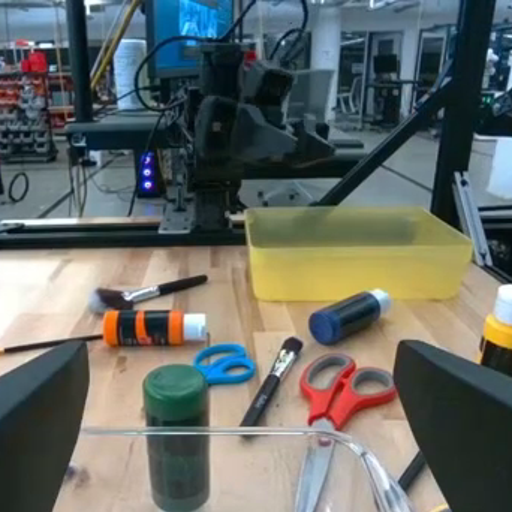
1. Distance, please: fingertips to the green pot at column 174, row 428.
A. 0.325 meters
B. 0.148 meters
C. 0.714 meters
B
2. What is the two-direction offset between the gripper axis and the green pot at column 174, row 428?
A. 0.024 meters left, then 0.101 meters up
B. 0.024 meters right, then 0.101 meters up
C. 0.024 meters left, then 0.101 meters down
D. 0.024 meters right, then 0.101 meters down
C
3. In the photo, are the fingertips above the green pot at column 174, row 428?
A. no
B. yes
B
